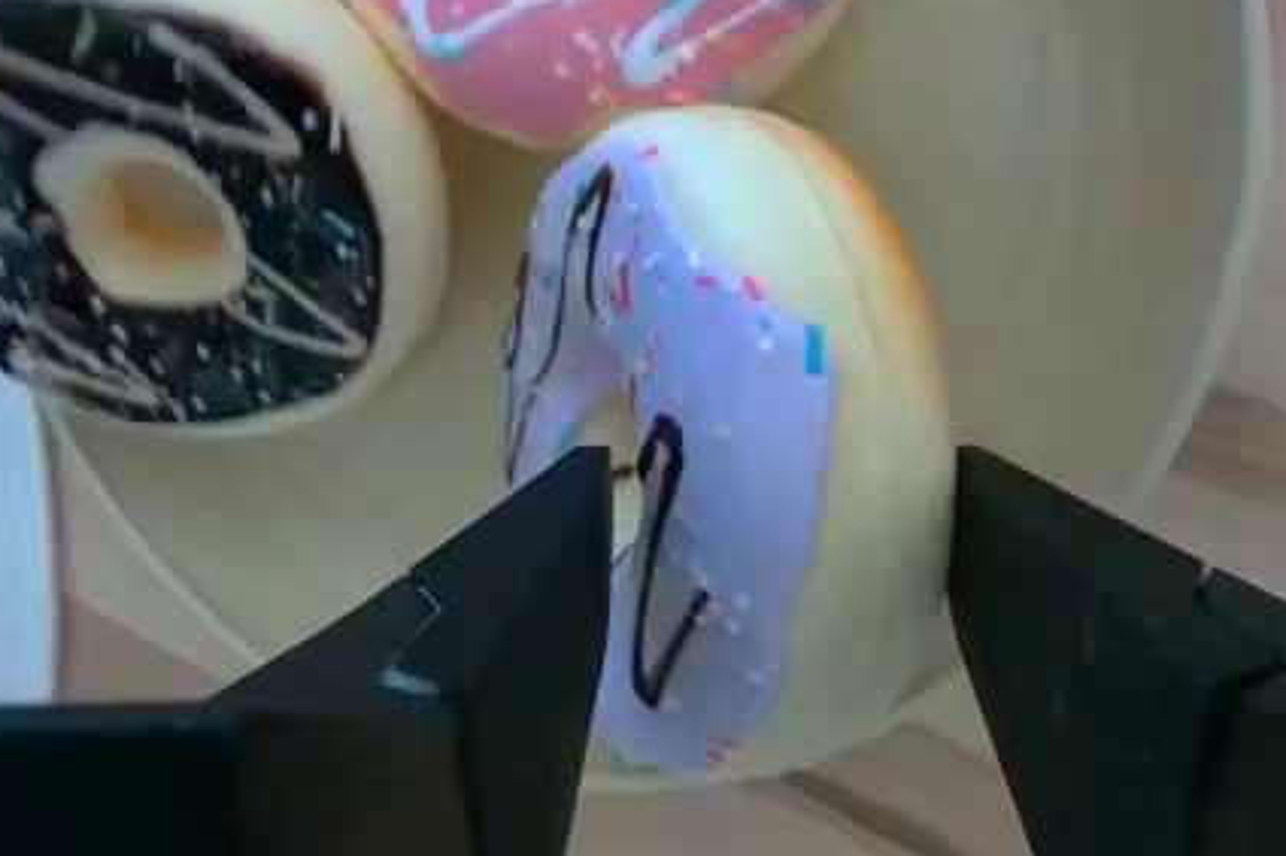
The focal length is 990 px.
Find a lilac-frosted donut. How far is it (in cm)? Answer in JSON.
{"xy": [723, 426], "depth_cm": 8.9}
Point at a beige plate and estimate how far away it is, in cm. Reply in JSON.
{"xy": [1163, 153], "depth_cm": 13.3}
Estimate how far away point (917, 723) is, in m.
0.16
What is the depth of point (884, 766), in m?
0.17
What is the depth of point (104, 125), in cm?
12.4
